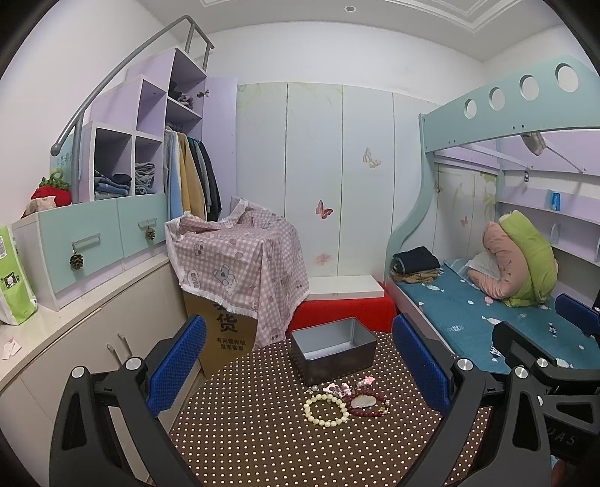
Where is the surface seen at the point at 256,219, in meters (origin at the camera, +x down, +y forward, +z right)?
(-0.199, 1.433, -0.282)

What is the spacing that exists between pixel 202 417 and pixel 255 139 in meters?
1.645

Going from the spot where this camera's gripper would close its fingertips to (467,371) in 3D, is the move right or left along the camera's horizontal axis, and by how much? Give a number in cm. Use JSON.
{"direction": "right", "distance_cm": 5.9}

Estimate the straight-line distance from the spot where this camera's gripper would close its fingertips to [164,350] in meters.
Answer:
0.078

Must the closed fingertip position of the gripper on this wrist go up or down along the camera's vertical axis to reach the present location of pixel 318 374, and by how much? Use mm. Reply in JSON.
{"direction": "down", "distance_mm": 181}

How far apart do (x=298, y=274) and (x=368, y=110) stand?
1308 millimetres

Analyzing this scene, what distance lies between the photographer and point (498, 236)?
45.62 inches

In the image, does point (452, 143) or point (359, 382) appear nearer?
point (359, 382)

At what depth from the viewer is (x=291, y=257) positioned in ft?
4.335

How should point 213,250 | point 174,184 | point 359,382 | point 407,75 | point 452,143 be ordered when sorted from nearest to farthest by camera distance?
point 359,382 → point 213,250 → point 174,184 → point 452,143 → point 407,75

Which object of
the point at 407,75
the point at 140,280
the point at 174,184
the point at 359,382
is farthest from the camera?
the point at 407,75

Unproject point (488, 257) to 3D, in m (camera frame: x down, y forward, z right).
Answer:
(0.044, 1.255, 1.328)

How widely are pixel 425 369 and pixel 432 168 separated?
6.162 feet

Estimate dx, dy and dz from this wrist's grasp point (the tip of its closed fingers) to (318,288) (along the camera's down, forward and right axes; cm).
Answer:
(21.6, 143.1, 11.8)

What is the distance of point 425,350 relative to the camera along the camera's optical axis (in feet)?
0.255

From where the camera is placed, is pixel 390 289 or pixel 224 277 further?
pixel 390 289

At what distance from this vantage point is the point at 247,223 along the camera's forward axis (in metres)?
1.482

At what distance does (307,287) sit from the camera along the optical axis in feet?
4.910

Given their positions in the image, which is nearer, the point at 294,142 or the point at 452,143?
the point at 452,143

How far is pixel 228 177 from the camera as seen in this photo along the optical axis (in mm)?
1511

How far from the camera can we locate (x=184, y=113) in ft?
3.906

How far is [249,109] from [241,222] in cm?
85.6

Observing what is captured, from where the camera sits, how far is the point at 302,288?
1.466 m

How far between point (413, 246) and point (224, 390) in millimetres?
1722

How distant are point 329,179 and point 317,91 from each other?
0.696 metres

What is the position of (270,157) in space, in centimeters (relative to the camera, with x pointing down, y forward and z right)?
(-67.2, 155.0, -22.1)

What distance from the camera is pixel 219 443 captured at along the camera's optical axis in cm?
23.4
